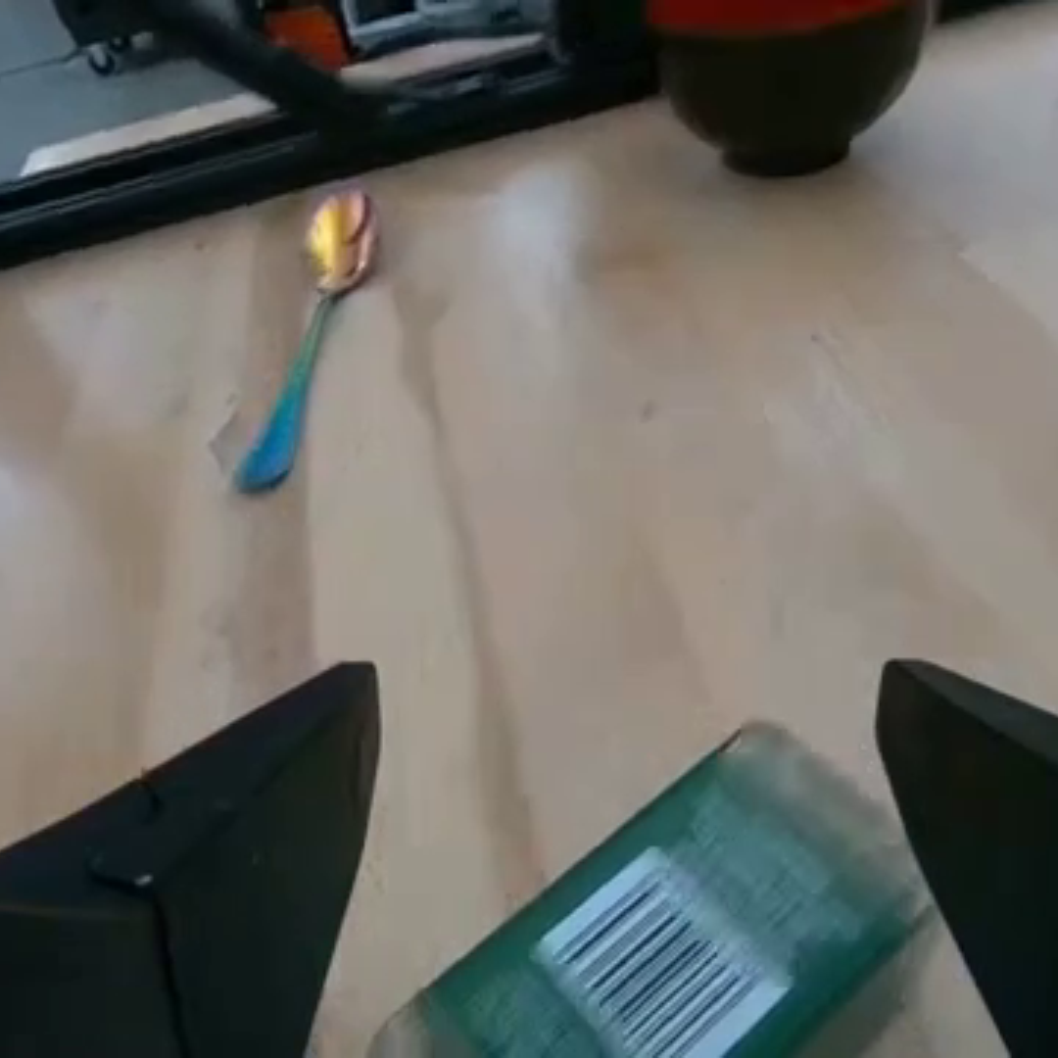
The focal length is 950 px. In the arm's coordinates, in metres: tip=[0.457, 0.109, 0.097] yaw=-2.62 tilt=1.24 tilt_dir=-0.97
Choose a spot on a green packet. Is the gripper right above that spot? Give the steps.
Green packet: at (692, 912)
Going straight down, the gripper lands at: (679, 909)
Error right in the image ≈ 0.001 m
Error up in the image ≈ 0.000 m
Image right, in the arm's axes = (cos(yaw), sin(yaw)) = (cos(-2.62), sin(-2.62)) = (-0.867, -0.498)
Image up, in the arm's axes = (-sin(yaw), cos(yaw)) = (0.498, -0.867)
Move = error right × image right + error up × image up = 0.001 × (-0.867, -0.498) + 0.000 × (0.498, -0.867) = (-0.001, 0.000) m
Target = tip + move = (0.457, 0.109) + (-0.001, 0.000) = (0.456, 0.109) m
Distance to move = √((-0.001)² + 0.000²) = 0.001 m
Lined up (within 0.02 m)? 0.001 < 0.02, so yes
